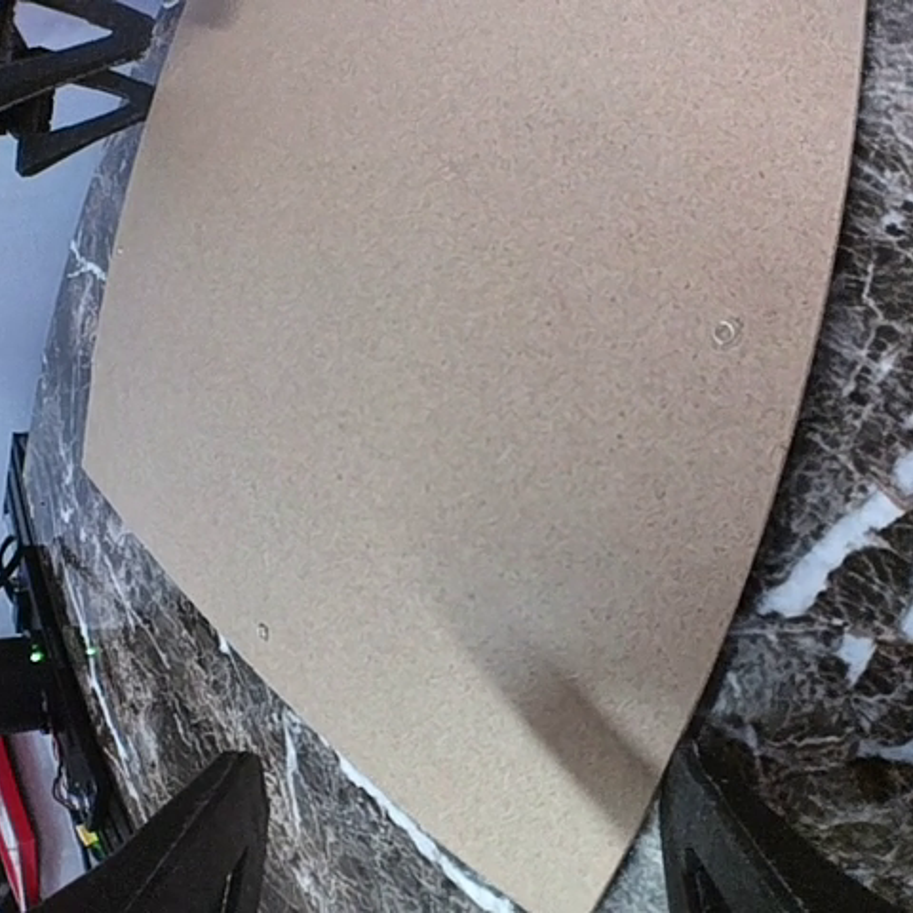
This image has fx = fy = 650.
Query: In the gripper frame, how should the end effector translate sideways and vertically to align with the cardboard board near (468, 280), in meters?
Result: 0.001 meters to the right; 0.064 meters up.
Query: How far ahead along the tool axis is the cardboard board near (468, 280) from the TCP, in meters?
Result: Approx. 0.068 meters.
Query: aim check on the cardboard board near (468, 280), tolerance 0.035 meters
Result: Nope.
